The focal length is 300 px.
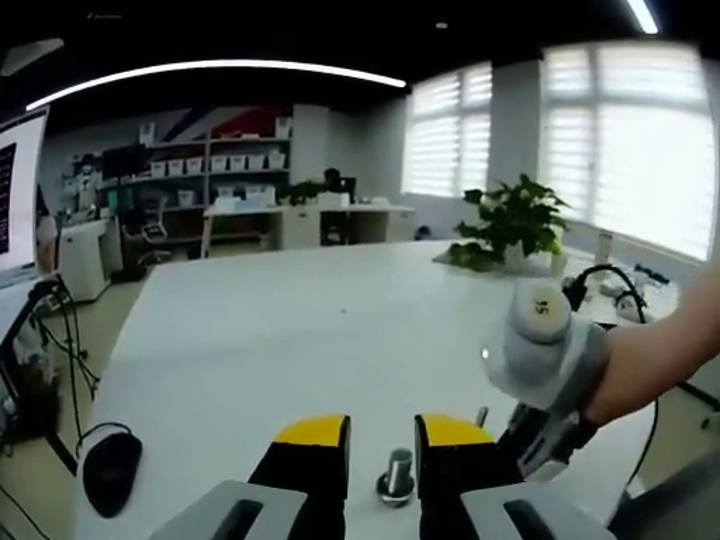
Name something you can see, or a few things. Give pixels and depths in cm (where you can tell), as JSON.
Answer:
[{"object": "white counter", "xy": [303, 321], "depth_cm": 58.7}, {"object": "potted plant", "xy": [516, 220], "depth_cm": 88.6}, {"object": "black mouse", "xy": [110, 470]}]

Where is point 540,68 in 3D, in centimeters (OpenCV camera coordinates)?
(175.0, -206.6, 205.0)

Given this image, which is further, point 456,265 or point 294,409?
point 456,265

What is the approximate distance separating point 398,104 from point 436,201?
2.130 meters

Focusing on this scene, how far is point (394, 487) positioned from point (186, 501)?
205 mm

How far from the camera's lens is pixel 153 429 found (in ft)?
0.864

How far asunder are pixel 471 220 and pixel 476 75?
6.481 feet

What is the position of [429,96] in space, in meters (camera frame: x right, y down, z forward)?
(1.026, -2.699, 3.945)

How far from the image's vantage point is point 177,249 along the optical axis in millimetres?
4169

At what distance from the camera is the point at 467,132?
3.365 m

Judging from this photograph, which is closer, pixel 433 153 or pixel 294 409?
pixel 294 409

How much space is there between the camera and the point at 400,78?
4203mm

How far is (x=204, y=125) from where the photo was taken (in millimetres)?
4680

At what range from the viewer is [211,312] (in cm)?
59.4

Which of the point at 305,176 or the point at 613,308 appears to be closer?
the point at 613,308

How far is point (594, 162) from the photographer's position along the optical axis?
1814mm

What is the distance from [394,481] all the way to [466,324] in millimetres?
441

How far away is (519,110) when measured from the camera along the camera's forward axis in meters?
2.437
